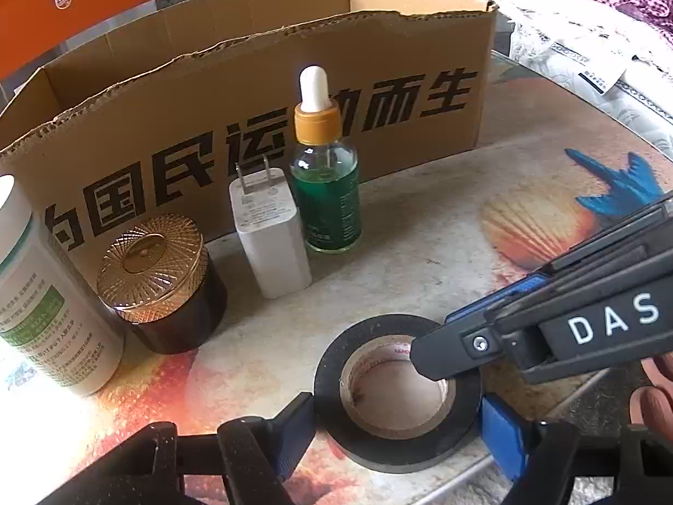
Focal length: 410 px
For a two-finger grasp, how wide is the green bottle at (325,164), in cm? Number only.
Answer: 3.0
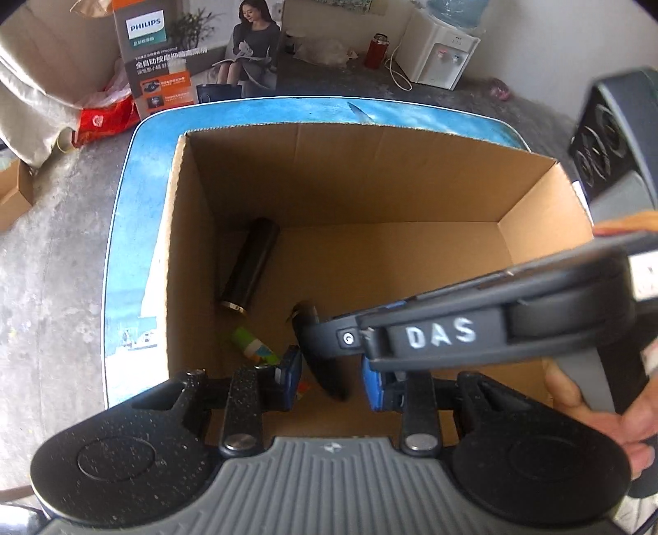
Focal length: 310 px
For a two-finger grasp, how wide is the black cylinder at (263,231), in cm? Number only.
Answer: 2.2
